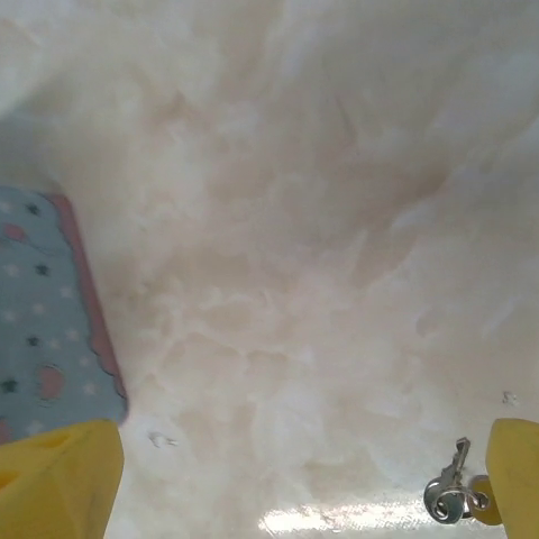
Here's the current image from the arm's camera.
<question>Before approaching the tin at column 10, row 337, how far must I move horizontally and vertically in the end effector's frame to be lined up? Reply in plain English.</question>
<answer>The gripper should go 11.6 cm to the left and 2.6 cm down.</answer>
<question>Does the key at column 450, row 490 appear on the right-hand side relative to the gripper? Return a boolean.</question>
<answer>true</answer>
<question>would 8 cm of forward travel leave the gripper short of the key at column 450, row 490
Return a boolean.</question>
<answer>false</answer>
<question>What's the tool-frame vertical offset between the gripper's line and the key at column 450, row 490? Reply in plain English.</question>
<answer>Around 6.4 cm down, I think.</answer>
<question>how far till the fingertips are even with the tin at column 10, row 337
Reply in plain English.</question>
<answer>Roughly 7.7 cm.</answer>
